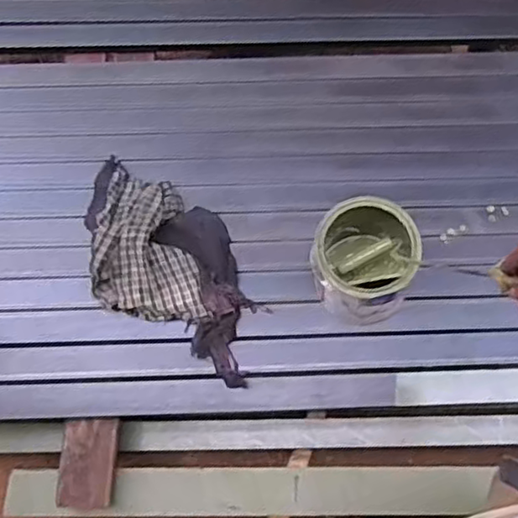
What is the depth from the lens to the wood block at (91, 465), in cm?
106.1
